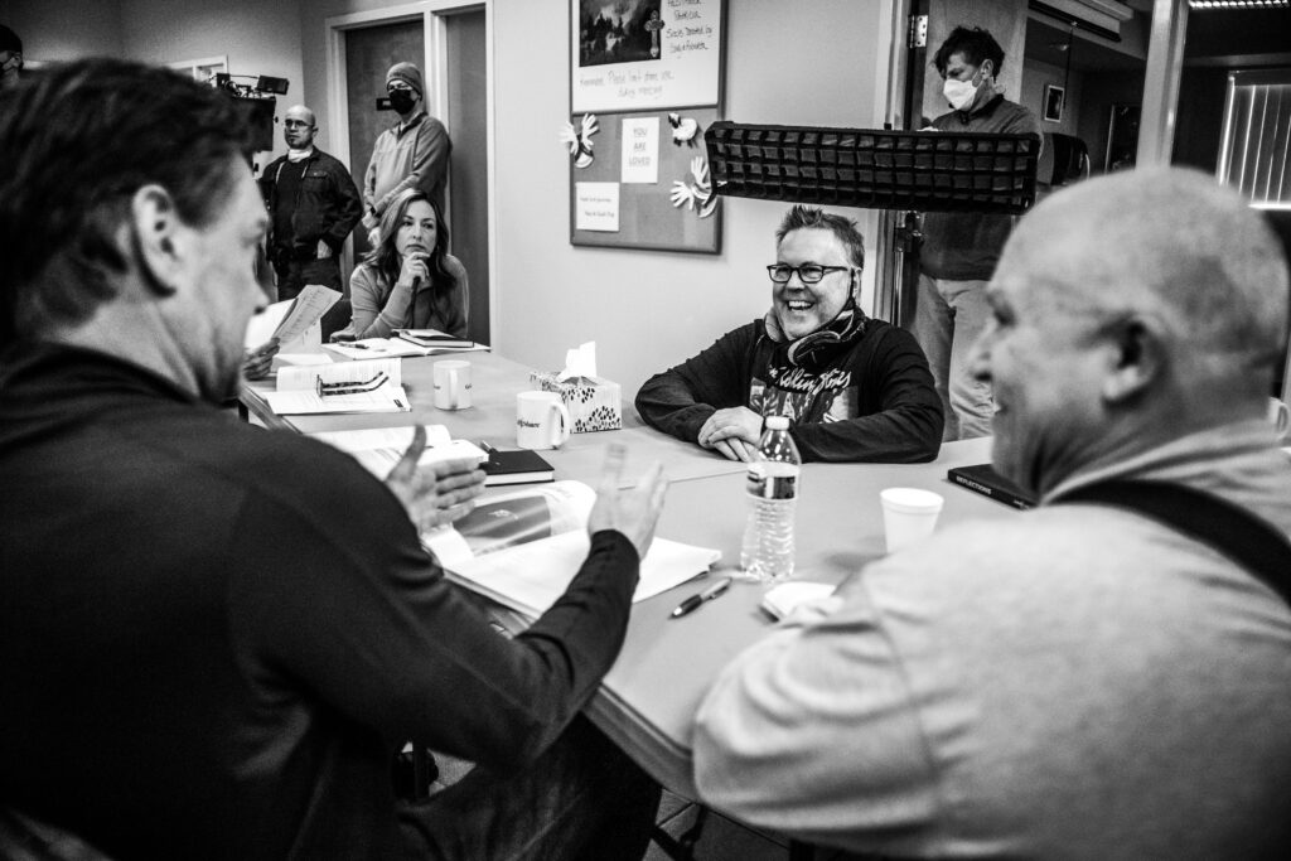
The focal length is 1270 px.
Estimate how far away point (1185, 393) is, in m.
0.943
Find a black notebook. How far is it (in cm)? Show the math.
Pixel: (990, 484)
Endpoints: (952, 469), (1034, 502)
Size in the image = √((1034 - 952)² + (502 - 469)²) = 88 px
True size ≈ 12.2 cm
Distance = focal length × true size / size in the image = 1270 × 12.2 / 88 = 176.1 cm
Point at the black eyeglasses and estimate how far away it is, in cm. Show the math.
Pixel: (802, 272)
Endpoints: (767, 274), (851, 267)
Size in the image = √((851 - 767)² + (274 - 267)²) = 84 px
True size ≈ 14.9 cm
Distance = focal length × true size / size in the image = 1270 × 14.9 / 84 = 225.3 cm
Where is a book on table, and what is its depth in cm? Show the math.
Pixel: (545, 548)
Endpoints: (421, 538), (717, 559)
Size in the image = √((717 - 421)² + (559 - 538)²) = 297 px
True size ≈ 34.7 cm
Distance = focal length × true size / size in the image = 1270 × 34.7 / 297 = 148.4 cm
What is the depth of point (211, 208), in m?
1.058
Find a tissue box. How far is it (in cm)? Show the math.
Pixel: (585, 400)
Endpoints: (532, 372), (623, 420)
Size in the image = √((623 - 532)² + (420 - 372)²) = 103 px
True size ≈ 17.1 cm
Distance = focal length × true size / size in the image = 1270 × 17.1 / 103 = 210.8 cm
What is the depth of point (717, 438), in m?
1.963
